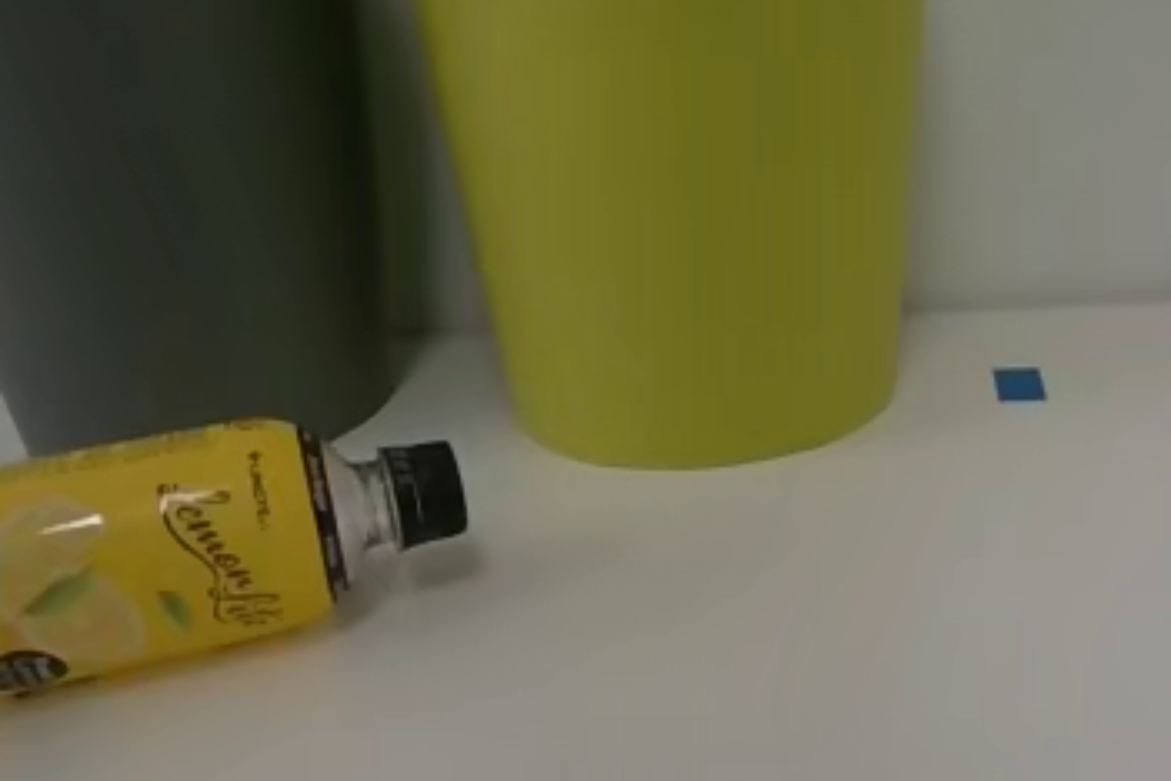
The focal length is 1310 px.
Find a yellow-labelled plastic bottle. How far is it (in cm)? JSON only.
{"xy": [98, 562], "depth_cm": 35.1}
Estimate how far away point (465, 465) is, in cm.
51.0
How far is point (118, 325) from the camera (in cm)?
48.5
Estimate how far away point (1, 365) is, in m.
0.515
